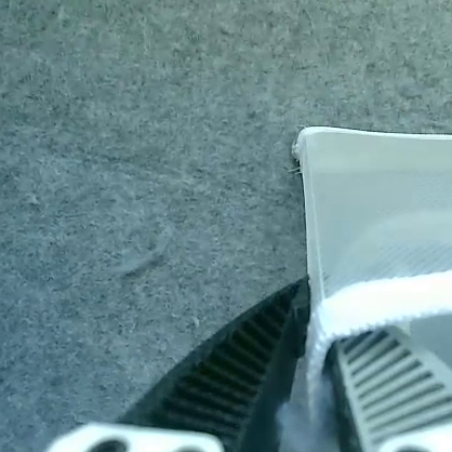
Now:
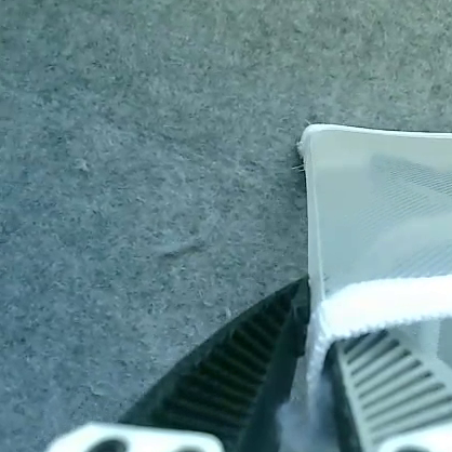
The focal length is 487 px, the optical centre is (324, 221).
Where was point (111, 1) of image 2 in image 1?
[38, 33]
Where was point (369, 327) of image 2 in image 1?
moved
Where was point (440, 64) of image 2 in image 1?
[371, 42]
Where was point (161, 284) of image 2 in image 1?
[127, 304]
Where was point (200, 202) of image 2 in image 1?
[154, 217]
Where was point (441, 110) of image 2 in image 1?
[379, 88]
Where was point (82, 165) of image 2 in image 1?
[32, 199]
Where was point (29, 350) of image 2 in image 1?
[9, 389]
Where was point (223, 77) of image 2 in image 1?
[157, 90]
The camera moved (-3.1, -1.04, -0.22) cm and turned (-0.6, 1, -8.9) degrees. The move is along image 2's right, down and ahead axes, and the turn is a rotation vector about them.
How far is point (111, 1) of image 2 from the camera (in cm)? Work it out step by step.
Same point in image 1: (38, 33)
Lens distortion: small
Corrected for the turn = (38, 33) rotated by (0.6, -1, 8.9) degrees = (59, -18)
Shift in x = 59 - 111 = -52 px
Pixels from centre = 59 - 324 = -265 px
Depth = (focal length * move right - pixels from centre * move ahead) / shift = (487 * (-3.1) - (-265) * (-0.22)) / (-52) = (-1509.7 - 58.3) / (-52) = -1568 / (-52) = 30.2 cm
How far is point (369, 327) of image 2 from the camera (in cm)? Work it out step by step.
Same point in image 1: it moved, so can't triangulate
Depth by eye: about 10.7 cm
